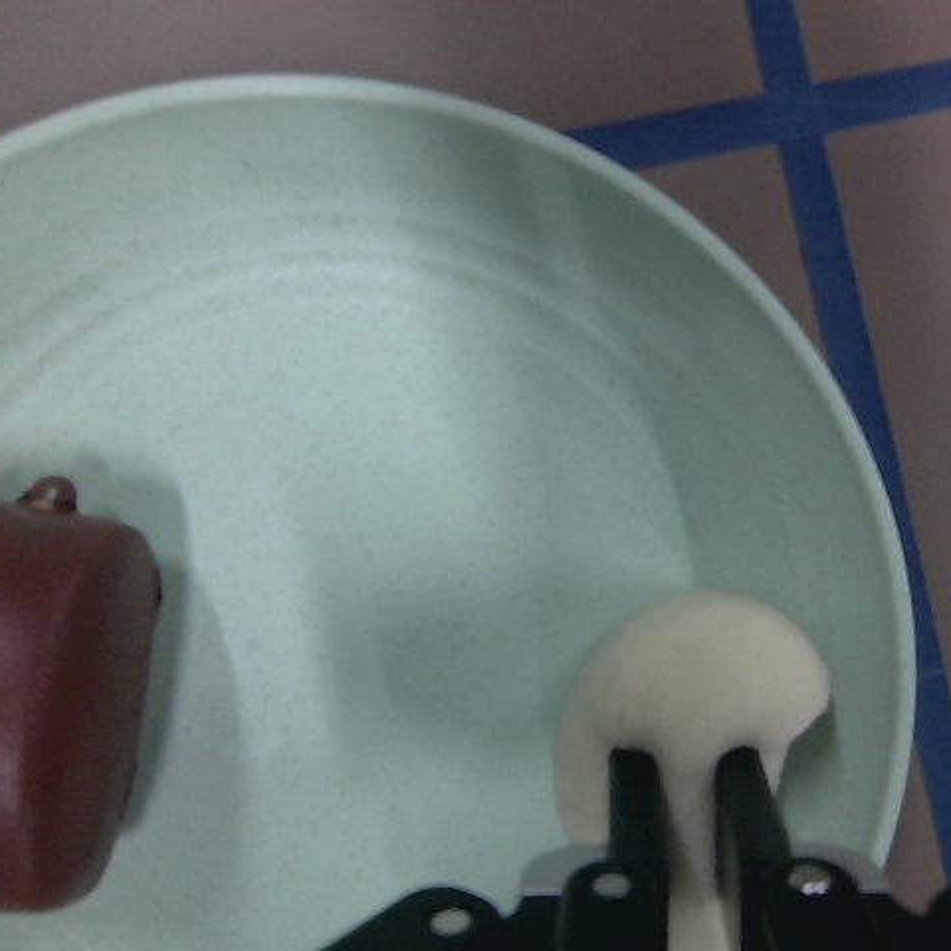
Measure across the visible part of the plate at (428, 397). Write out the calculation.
Real size ≈ 13.9 cm
Edges: (94, 513), (888, 513)
Apparent size = 888 - 94 = 794 px
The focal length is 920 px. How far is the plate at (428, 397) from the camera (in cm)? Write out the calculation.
Distance = focal length · real size / apparent size = 920 · 13.9 / 794 = 16.1 cm
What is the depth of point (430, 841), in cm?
17.2
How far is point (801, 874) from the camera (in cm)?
11.3
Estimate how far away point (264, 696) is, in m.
0.167
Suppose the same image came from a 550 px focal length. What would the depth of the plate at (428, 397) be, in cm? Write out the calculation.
Distance = focal length · real size / apparent size = 550 · 13.9 / 794 = 9.6 cm
